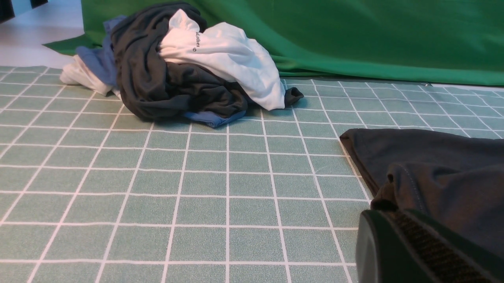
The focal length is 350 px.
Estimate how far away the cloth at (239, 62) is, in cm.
48.7
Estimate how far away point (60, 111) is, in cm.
46.8
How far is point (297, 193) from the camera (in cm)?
36.6
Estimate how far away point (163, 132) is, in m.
0.445
